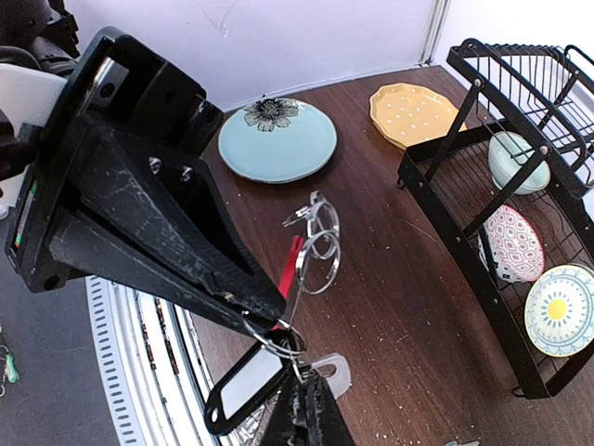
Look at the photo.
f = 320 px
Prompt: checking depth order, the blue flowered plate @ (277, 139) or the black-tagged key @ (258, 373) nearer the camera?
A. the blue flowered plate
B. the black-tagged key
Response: B

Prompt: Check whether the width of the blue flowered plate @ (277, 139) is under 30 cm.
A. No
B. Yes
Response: B

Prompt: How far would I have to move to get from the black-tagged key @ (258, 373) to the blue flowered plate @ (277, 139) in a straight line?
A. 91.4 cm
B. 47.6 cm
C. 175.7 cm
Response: B

